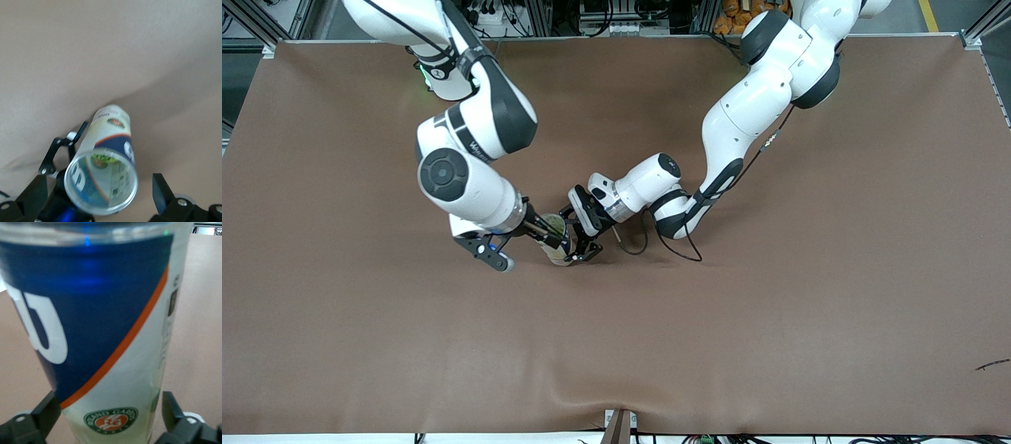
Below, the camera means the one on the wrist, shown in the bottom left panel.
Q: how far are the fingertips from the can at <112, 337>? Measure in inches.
Approx. 3.9 inches
